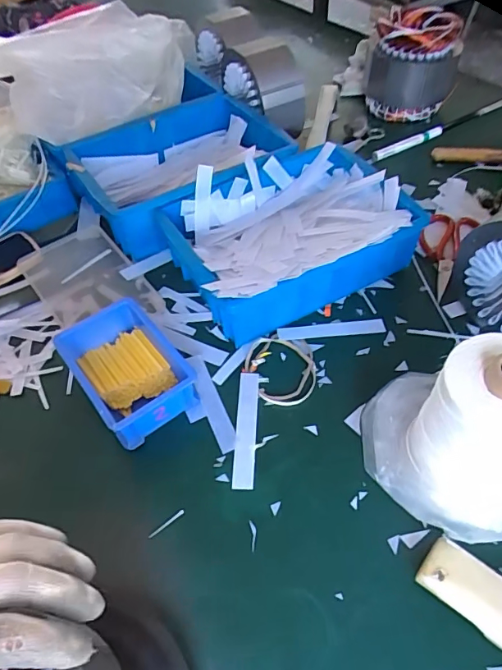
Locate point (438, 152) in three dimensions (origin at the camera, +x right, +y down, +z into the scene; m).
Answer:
(0.304, -0.296, 0.768)

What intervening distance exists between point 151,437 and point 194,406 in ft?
0.18

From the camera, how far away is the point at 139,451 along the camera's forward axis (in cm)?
47.8

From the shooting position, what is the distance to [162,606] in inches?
15.20

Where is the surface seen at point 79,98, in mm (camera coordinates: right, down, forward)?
(-230, -318, 644)

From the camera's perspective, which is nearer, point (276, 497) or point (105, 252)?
point (276, 497)

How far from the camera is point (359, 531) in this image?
41.7 cm

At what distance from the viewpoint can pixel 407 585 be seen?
1.261 ft

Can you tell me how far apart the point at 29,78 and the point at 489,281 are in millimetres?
640

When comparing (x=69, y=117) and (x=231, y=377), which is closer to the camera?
(x=231, y=377)

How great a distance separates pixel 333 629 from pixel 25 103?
0.76m

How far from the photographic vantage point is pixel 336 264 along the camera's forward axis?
0.50 metres

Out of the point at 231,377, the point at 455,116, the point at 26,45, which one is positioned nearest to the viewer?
the point at 231,377

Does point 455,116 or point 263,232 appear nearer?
point 263,232

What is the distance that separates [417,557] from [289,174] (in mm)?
488

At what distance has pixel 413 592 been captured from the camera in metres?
0.38

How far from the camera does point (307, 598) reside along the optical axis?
1.276 feet

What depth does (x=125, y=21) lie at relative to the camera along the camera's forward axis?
62.7cm

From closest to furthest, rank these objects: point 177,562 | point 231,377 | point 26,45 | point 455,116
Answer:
point 177,562
point 231,377
point 26,45
point 455,116

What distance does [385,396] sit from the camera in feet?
1.41

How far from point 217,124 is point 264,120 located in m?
0.08

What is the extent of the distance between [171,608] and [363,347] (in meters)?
0.33

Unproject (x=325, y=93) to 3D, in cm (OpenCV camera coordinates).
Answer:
(13.8, -44.8, 88.3)
